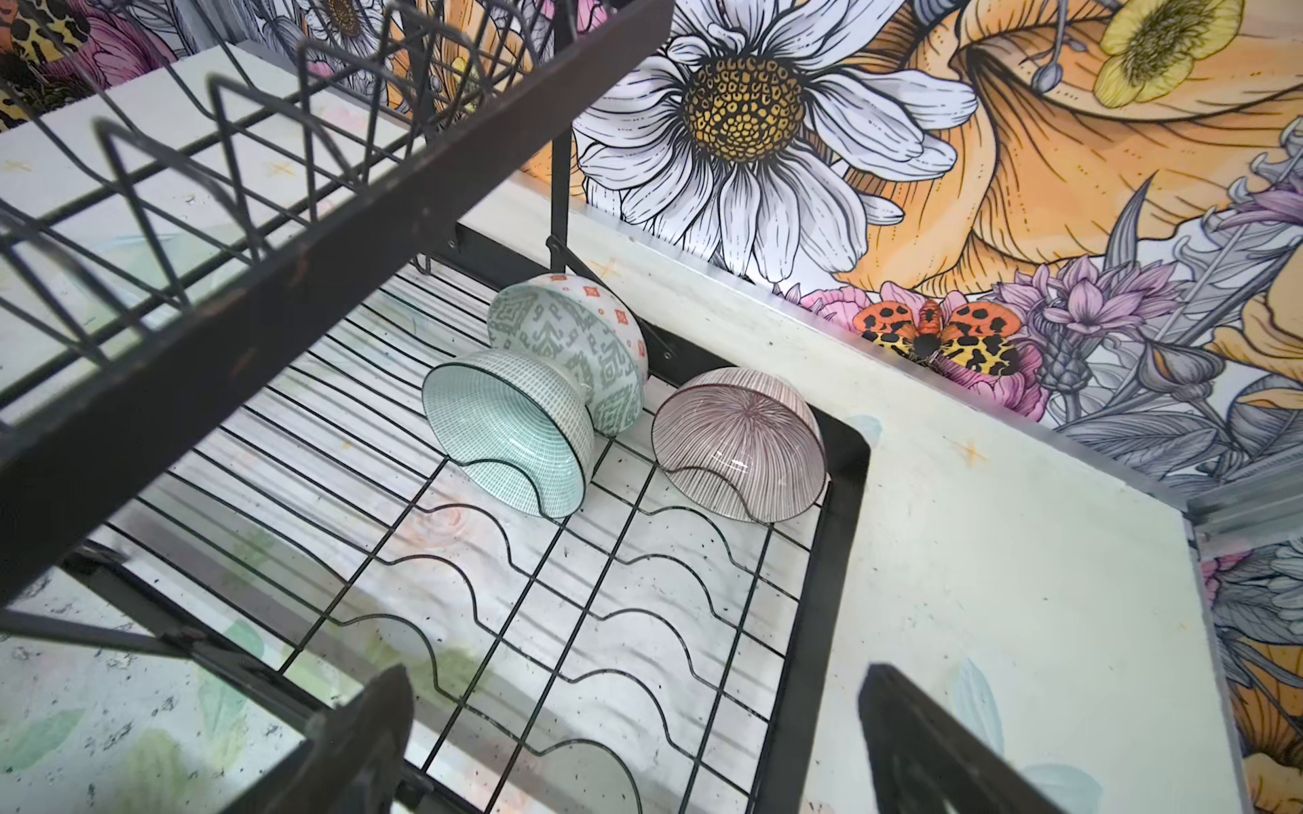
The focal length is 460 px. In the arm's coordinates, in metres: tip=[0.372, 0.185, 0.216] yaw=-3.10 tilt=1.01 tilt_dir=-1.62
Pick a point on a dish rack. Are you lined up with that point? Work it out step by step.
Dish rack: pixel (613, 642)
Where the gripper would land if lowered straight down: (584, 710)
Offset right in the image: about 0.016 m
Offset up in the image: about 0.034 m
Image right, in the arm's axes = (cos(yaw), sin(yaw)) = (cos(-3.10), sin(-3.10)) = (-0.999, -0.042)
Image up, in the arm's axes = (-sin(yaw), cos(yaw)) = (0.042, -0.999)
Move = offset right * image right + offset up * image up = 0.016 * (-0.999, -0.042) + 0.034 * (0.042, -0.999) = (-0.015, -0.035) m
Goal = tip + move = (0.372, 0.185) + (-0.015, -0.035) = (0.357, 0.150) m
Length of the move = sqrt((-0.015)^2 + (-0.035)^2) = 0.038 m
Lined up (within 0.02 m)? 0.038 >= 0.02, so no
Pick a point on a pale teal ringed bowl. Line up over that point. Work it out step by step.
Pale teal ringed bowl: pixel (504, 408)
Where the gripper would land if lowered straight down: (584, 710)
Offset right in the image: about -0.062 m
Offset up in the image: about 0.162 m
Image right, in the arm's axes = (cos(yaw), sin(yaw)) = (cos(-3.10), sin(-3.10)) = (-0.999, -0.042)
Image up, in the arm's axes = (-sin(yaw), cos(yaw)) = (0.042, -0.999)
Move = offset right * image right + offset up * image up = -0.062 * (-0.999, -0.042) + 0.162 * (0.042, -0.999) = (0.069, -0.159) m
Goal = tip + move = (0.372, 0.185) + (0.069, -0.159) = (0.441, 0.026) m
Length of the move = sqrt(0.069^2 + (-0.159)^2) = 0.173 m
Already lined up (within 0.02 m)? 0.173 >= 0.02, so no
